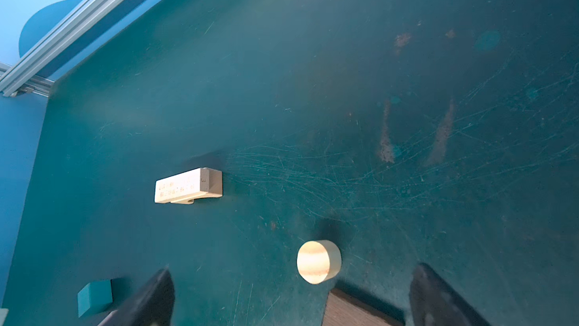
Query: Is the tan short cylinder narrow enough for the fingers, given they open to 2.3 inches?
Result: Yep
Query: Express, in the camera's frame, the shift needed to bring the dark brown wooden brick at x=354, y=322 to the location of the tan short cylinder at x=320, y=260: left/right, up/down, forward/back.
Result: Left 1.0 inches, up 1.6 inches and forward 0.4 inches
